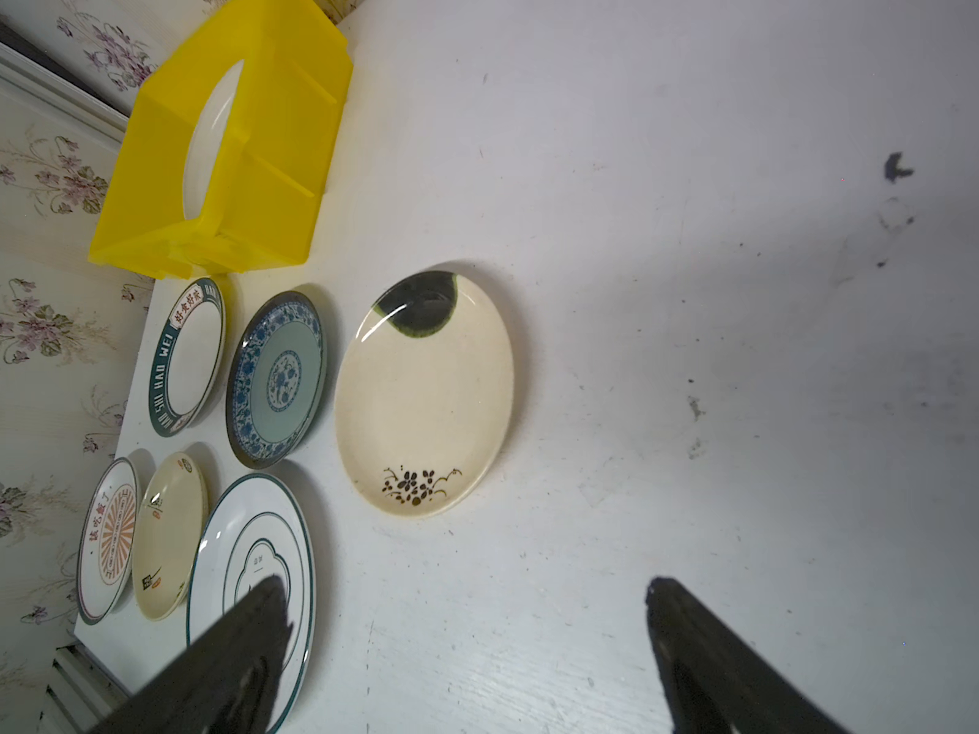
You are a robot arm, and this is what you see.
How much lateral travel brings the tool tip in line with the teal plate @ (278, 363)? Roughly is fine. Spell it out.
left by seventeen centimetres
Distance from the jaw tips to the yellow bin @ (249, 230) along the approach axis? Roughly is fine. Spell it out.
thirty-one centimetres
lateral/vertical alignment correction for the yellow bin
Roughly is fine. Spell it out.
left by eighteen centimetres, up by two centimetres
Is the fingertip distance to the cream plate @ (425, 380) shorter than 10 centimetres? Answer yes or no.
no
